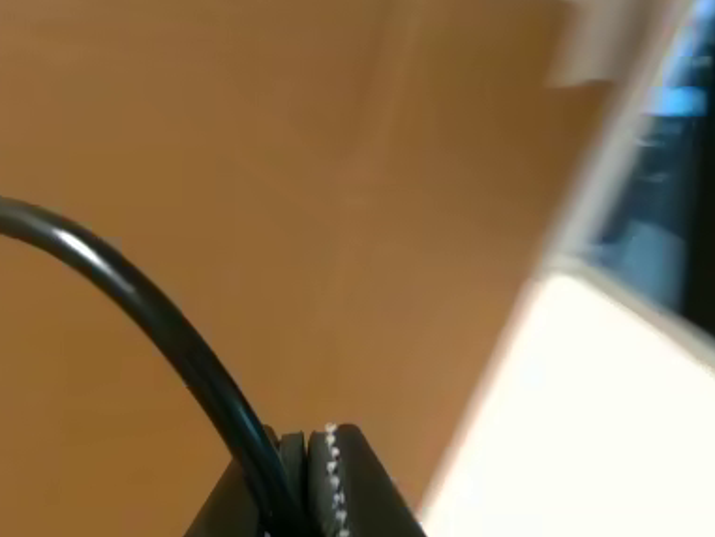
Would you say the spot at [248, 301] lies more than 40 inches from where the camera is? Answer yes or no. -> no
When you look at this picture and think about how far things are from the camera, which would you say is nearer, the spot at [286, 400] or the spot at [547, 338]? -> the spot at [286, 400]
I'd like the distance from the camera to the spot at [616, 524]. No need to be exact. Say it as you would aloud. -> twenty-two inches
